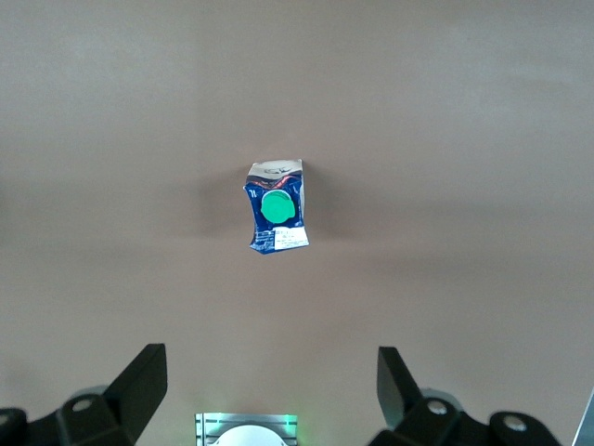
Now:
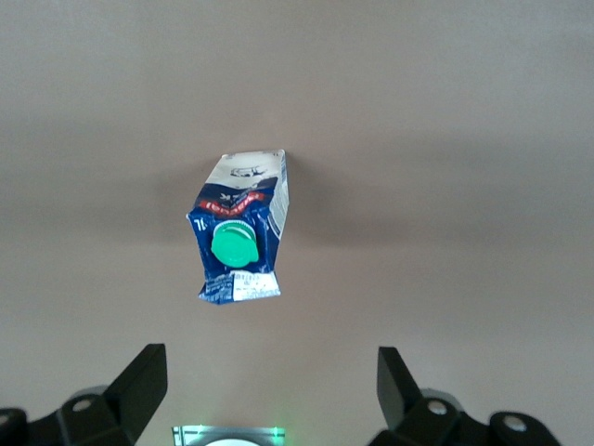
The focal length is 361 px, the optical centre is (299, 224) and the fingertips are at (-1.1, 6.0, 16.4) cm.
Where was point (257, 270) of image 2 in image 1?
[293, 225]
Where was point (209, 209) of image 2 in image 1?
[258, 184]
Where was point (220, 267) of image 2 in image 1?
[266, 223]
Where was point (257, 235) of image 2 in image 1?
[293, 200]
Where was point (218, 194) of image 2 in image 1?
[260, 180]
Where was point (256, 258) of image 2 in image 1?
[293, 215]
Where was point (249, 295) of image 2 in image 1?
[286, 245]
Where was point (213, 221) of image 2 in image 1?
[262, 191]
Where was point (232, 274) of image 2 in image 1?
[273, 231]
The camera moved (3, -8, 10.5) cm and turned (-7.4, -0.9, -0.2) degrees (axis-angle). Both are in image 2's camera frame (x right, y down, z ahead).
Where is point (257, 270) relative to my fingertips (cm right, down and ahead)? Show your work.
Same point in image 1: (293, 225)
Lens distortion: small
Without the rotation = (293, 225) rotated by (7.4, 0.9, 0.2) degrees = (299, 178)
Shift in y = 178 - 270 = -92 px
Pixels from centre = 178 - 224 = -46 px
Depth = (focal length * move down - pixels from centre * move ahead) / shift = (361 * (-8) - (-46) * 10.5) / (-92) = (-2888 - (-483)) / (-92) = -2405 / (-92) = 26.1 cm
Right of the camera = (x - centre x) * depth / focal length = (257 - 299) * 26.1 / 361 = -3.0 cm
Down from the camera = (y - centre y) * depth / focal length = (270 - 224) * 26.1 / 361 = 3.3 cm
From the fingertips = (right, down, depth) - fingertips = (-3.0, 3.3, 26.1) - (-1.1, 6.0, 16.4) = (-1.9, -2.7, 9.7) cm
Between the fingers? no
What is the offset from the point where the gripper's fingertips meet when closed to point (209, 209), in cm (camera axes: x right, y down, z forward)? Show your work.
Same point in image 1: (258, 184)
Lens distortion: small
Without the rotation = (258, 184) rotated by (7.4, 0.9, 0.2) degrees = (263, 136)
Shift in y = 136 - 209 = -73 px
Pixels from centre = 136 - 224 = -88 px
Depth = (focal length * move down - pixels from centre * move ahead) / shift = (361 * (-8) - (-88) * 10.5) / (-73) = (-2888 - (-924)) / (-73) = -1964 / (-73) = 26.9 cm
Right of the camera = (x - centre x) * depth / focal length = (209 - 299) * 26.9 / 361 = -6.7 cm
Down from the camera = (y - centre y) * depth / focal length = (209 - 224) * 26.9 / 361 = -1.1 cm
From the fingertips = (right, down, depth) - fingertips = (-6.7, -1.1, 26.9) - (-1.1, 6.0, 16.4) = (-5.6, -7.1, 10.5) cm
Between the fingers? no
